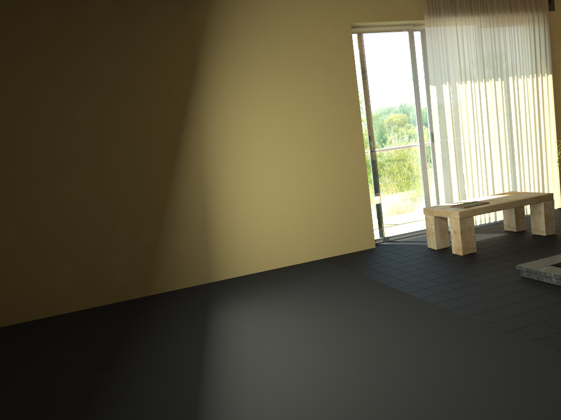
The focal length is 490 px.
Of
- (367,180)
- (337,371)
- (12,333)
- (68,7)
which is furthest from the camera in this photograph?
(367,180)

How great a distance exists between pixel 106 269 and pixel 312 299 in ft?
6.08

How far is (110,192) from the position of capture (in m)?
4.20

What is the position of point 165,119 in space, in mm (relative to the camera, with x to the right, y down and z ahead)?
(-1022, -741, 4324)

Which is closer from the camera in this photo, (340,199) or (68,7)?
(68,7)

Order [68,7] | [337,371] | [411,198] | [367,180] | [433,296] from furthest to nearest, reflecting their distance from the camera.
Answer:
[411,198] > [367,180] > [68,7] > [433,296] > [337,371]

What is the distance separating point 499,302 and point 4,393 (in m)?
2.97

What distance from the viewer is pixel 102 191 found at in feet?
13.7

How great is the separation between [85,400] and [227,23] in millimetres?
3358

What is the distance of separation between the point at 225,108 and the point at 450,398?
322 cm

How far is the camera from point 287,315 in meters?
3.36

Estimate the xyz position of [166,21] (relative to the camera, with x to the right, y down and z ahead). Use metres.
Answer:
(-1.00, -1.60, 4.28)

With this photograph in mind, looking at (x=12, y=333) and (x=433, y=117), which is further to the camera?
(x=433, y=117)

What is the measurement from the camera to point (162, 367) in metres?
2.76

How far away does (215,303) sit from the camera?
3856 millimetres

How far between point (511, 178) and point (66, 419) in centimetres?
516

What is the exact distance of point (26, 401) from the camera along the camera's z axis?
255 cm

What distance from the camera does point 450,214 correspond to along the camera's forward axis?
173 inches

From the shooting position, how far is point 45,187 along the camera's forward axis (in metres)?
4.03

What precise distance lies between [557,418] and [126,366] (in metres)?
2.19

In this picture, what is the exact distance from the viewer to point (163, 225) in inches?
172

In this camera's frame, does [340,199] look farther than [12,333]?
Yes

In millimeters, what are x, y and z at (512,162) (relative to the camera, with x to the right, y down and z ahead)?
(2691, -470, 5635)
